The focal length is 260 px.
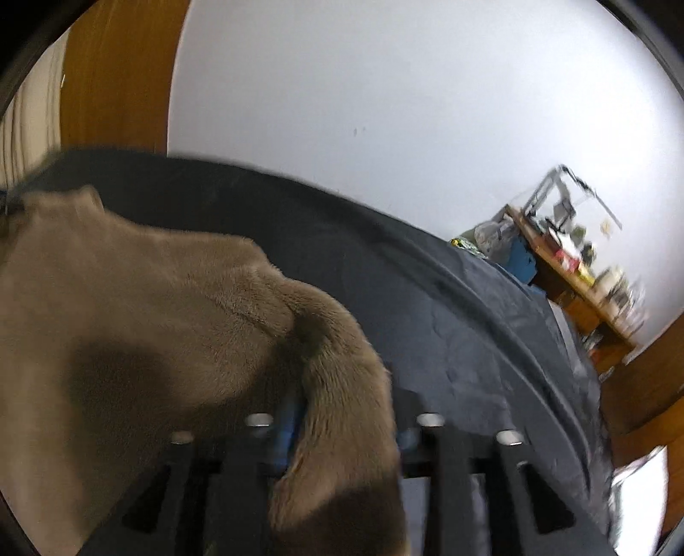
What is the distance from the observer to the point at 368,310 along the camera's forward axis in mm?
223

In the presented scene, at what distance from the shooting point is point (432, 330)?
0.23 meters

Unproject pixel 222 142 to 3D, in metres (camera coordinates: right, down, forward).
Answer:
(-0.773, -0.978, 1.302)

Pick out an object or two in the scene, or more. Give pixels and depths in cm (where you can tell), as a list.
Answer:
- bed cover (470, 325): 25.2 cm
- desk (581, 287)

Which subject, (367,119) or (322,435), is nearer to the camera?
(322,435)

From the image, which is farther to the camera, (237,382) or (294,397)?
(237,382)

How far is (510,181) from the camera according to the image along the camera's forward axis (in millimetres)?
1170

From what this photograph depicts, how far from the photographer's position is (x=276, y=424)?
0.07m

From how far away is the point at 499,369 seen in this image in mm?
226

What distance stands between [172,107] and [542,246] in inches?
91.65

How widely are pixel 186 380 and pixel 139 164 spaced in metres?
0.38

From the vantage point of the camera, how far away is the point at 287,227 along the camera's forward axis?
0.856ft

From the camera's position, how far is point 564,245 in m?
1.08

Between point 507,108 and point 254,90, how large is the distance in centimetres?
135.1

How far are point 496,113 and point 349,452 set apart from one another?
4.939ft

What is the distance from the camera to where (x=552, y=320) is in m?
0.33

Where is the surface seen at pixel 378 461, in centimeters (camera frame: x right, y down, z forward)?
(0.9, 4.7, 6.6)

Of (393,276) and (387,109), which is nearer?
(393,276)
